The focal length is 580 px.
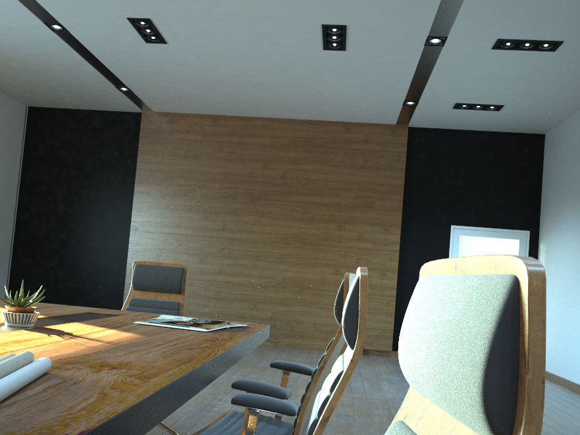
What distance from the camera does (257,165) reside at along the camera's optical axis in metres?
9.62

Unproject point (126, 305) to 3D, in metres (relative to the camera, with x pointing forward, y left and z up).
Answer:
(3.97, 1.13, -0.61)

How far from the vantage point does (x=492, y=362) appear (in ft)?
1.99

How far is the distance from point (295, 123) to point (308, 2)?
4014mm

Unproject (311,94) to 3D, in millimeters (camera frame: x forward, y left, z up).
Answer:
(8339, -304, 1733)

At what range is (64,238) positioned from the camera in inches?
388

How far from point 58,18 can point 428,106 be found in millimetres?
4996

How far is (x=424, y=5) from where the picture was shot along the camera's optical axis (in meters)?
5.55

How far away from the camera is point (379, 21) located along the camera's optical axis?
5.94 metres

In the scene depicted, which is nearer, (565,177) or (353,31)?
(353,31)

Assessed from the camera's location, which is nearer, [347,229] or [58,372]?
[58,372]

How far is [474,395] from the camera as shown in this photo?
2.04 ft

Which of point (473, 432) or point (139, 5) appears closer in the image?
point (473, 432)

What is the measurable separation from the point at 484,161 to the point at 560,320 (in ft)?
9.04

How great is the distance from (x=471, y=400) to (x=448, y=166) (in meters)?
9.19

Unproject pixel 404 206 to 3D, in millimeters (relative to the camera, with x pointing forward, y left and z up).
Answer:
(9446, -1837, 176)

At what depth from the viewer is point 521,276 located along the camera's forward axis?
616 millimetres

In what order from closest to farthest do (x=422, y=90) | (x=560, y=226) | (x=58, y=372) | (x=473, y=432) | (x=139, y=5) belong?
(x=473, y=432) → (x=58, y=372) → (x=139, y=5) → (x=422, y=90) → (x=560, y=226)

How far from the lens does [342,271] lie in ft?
30.5

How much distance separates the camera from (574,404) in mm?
6310

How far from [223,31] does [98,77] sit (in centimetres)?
273

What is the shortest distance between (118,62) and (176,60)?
33.4 inches

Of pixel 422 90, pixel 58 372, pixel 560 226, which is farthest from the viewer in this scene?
pixel 560 226
